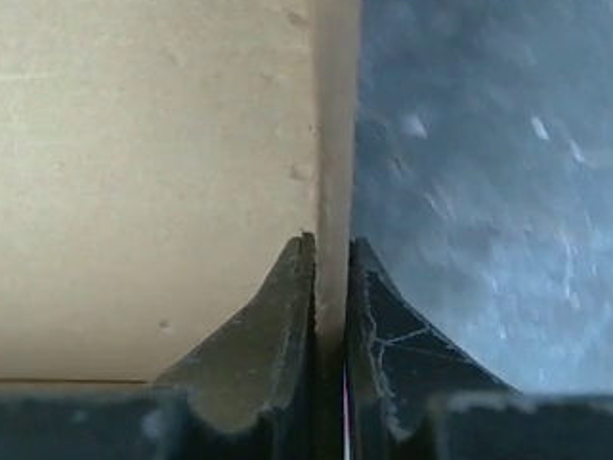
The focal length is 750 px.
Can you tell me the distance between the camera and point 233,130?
15.2 cm

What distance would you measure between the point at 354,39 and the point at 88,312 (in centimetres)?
9.4

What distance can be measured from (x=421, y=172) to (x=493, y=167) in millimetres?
16

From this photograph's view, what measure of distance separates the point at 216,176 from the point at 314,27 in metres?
0.040

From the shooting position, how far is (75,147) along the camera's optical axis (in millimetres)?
157

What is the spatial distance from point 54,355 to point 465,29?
12.8 centimetres

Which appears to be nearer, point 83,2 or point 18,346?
point 83,2

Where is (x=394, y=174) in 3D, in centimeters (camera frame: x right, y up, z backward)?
(2.0, 1.2, -16.4)

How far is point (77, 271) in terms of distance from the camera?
17.6cm

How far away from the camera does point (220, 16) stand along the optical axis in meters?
0.137

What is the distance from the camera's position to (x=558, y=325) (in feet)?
0.632

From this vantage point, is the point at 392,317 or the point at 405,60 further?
the point at 405,60

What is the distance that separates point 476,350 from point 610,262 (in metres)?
0.043

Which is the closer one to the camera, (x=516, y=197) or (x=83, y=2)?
(x=83, y=2)

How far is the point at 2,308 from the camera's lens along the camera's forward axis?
184mm

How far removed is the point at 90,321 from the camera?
0.185 m

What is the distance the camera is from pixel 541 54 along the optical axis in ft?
0.472

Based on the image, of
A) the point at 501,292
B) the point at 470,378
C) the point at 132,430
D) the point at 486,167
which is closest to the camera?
the point at 132,430

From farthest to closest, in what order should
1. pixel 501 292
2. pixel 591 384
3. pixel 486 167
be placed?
pixel 591 384 → pixel 501 292 → pixel 486 167

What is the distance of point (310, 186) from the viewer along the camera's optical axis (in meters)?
0.159

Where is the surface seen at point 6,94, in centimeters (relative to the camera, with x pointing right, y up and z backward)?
(-6.0, 2.7, -15.0)

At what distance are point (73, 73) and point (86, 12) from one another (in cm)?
1.4

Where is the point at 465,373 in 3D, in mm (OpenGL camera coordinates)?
(18, -16, -83)
